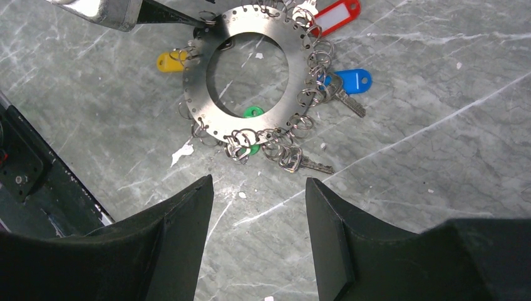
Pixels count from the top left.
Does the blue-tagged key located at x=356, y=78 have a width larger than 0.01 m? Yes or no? Yes.
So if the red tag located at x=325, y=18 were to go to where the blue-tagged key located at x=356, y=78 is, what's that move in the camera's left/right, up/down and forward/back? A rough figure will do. Right by 0.03 m, down by 0.06 m, back by 0.01 m.
